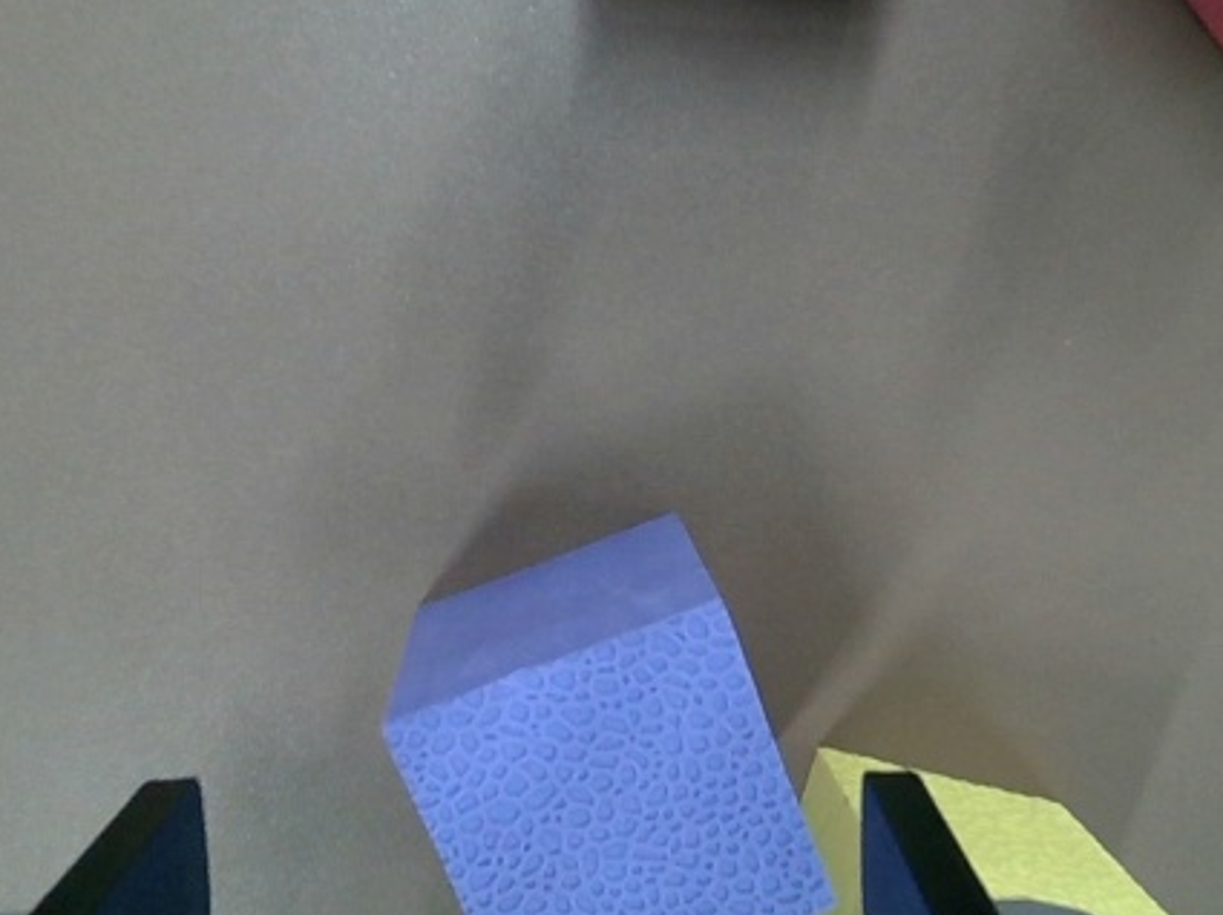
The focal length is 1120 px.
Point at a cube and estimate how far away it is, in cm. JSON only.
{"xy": [579, 740], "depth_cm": 18.4}
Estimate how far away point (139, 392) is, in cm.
23.0
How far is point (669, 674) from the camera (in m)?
0.183
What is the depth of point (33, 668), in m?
0.236
